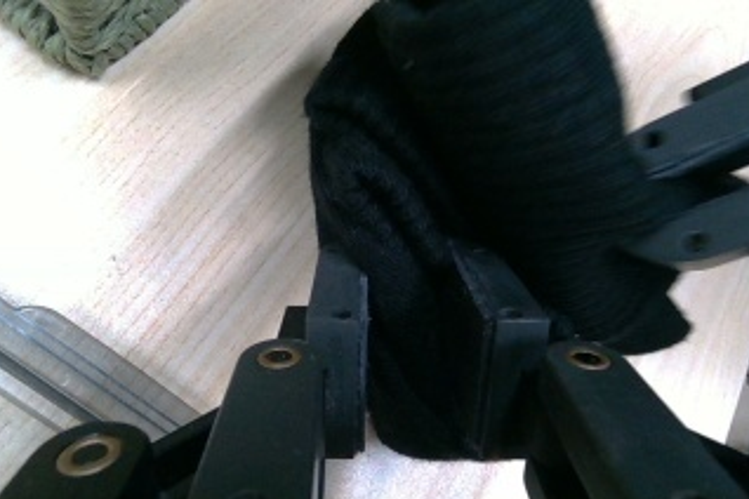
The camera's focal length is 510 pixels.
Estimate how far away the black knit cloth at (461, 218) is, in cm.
8.1
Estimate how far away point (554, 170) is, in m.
0.08
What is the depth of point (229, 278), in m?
0.11
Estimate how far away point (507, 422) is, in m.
0.07
